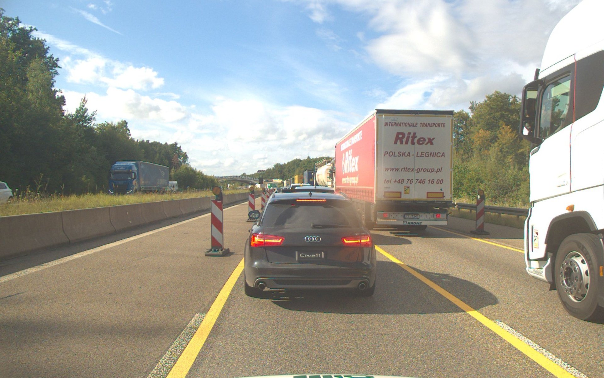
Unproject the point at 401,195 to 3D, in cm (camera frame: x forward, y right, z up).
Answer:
(1636, 304, -29)

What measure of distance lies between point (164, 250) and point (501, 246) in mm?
8865

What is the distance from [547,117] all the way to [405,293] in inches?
121

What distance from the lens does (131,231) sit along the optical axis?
17.6m

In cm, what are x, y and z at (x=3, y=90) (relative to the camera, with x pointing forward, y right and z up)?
(4655, -2783, 833)

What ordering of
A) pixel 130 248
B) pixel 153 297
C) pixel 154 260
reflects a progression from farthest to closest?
pixel 130 248 → pixel 154 260 → pixel 153 297

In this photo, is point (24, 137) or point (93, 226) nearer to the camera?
point (93, 226)

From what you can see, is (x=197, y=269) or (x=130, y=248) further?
(x=130, y=248)

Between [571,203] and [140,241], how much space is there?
37.4 feet

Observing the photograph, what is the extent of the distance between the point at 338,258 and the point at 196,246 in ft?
24.7

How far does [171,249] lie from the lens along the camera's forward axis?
12632mm

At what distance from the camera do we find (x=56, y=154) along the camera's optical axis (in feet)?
194

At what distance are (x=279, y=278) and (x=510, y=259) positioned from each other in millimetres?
6910

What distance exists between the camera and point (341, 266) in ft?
20.7

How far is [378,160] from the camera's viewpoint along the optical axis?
1599cm

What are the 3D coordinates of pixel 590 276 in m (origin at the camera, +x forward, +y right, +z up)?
(5.88, 3.28, -1.00)

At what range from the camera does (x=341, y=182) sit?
2706 cm

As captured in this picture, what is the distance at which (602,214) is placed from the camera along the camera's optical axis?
564 centimetres

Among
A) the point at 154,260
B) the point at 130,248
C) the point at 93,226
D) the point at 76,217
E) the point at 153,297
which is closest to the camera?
the point at 153,297

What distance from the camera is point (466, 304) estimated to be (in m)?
6.84

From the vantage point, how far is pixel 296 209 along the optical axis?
21.4ft

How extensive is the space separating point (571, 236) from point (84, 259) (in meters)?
9.03

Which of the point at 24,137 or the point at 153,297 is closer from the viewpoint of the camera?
the point at 153,297
